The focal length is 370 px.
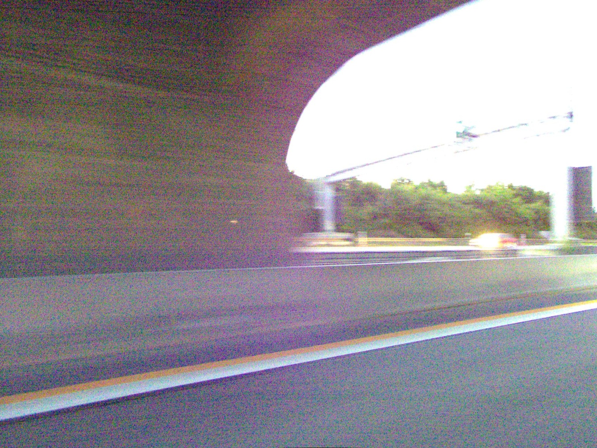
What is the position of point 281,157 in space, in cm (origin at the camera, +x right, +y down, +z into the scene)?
(-37, -143, 830)

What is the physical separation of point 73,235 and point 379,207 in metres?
36.6

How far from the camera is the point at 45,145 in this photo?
6.51m

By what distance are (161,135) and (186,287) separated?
362 centimetres

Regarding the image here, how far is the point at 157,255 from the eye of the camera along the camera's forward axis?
23.3 feet

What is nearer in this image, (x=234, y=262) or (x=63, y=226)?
(x=63, y=226)

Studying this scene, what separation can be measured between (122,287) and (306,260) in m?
4.65

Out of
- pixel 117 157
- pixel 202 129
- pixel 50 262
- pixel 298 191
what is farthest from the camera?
pixel 298 191

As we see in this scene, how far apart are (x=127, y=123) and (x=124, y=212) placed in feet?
5.12

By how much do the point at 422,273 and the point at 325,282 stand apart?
2094 millimetres

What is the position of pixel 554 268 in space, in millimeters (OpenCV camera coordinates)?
(6286, 1057, 8602)

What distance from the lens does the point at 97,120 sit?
6691 millimetres

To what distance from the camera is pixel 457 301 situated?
6760 millimetres

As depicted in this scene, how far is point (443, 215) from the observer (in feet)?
142

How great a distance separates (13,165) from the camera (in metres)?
6.36

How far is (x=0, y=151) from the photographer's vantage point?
6.23 metres

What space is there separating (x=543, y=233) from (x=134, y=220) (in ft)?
198

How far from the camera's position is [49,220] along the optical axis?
6461mm

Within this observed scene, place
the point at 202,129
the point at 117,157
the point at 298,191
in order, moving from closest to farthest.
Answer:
the point at 117,157 < the point at 202,129 < the point at 298,191

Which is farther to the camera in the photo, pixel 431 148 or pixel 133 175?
pixel 431 148

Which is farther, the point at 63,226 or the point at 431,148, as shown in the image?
the point at 431,148

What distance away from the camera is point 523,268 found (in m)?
8.02

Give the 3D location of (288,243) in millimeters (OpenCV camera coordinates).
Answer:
(-203, 418, 8338)
